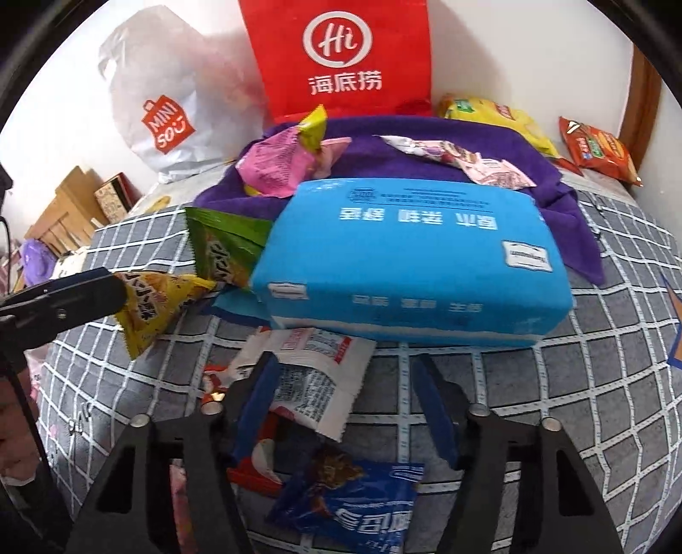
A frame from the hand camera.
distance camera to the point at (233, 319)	6.7 inches
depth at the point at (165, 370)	6.0 inches
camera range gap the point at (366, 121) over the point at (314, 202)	6.2 inches
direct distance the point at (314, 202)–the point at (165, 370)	6.2 inches
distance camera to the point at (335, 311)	4.9 inches
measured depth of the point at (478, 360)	5.2 inches
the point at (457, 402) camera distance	3.0 inches
